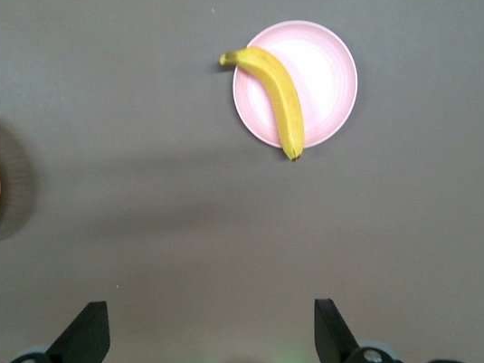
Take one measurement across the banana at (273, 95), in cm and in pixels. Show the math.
Real size ~ 17.1 cm
Edges: (240, 49), (304, 137)
Size in the image = sqrt((304 - 240)**2 + (137 - 49)**2) = 109 px
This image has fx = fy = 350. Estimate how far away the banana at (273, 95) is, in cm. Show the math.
Distance = focal length * real size / size in the image = 350 * 17.1 / 109 = 54.9 cm
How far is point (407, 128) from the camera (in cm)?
58.9
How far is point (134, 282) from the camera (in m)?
0.674
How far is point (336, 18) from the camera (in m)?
0.552
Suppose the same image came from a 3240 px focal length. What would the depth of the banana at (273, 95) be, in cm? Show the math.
Distance = focal length * real size / size in the image = 3240 * 17.1 / 109 = 508.3 cm
